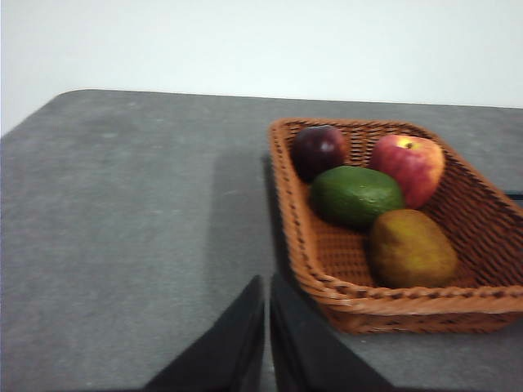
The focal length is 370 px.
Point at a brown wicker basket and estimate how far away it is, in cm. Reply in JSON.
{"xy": [290, 212], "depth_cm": 27.7}
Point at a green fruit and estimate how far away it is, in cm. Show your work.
Pixel: (356, 193)
Edges: (350, 228), (363, 168)
Size in the image = sqrt((363 - 350)^2 + (228 - 168)^2) = 61 px
Real size: about 5.7 cm
Distance from the camera = focal length * real size / size in the image = 370 * 5.7 / 61 = 34.6 cm
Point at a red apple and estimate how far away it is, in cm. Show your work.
Pixel: (409, 166)
Edges: (385, 136), (436, 189)
Size in the image = sqrt((436 - 385)^2 + (189 - 136)^2) = 74 px
Real size: about 7.1 cm
Distance from the camera = focal length * real size / size in the image = 370 * 7.1 / 74 = 35.5 cm
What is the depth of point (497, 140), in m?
0.612
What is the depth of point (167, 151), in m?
0.491
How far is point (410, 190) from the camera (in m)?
0.354
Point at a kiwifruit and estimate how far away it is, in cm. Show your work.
Pixel: (411, 248)
Edges: (368, 249), (452, 247)
Size in the image = sqrt((452 - 368)^2 + (249 - 247)^2) = 84 px
Real size: about 6.2 cm
Distance from the camera = focal length * real size / size in the image = 370 * 6.2 / 84 = 27.3 cm
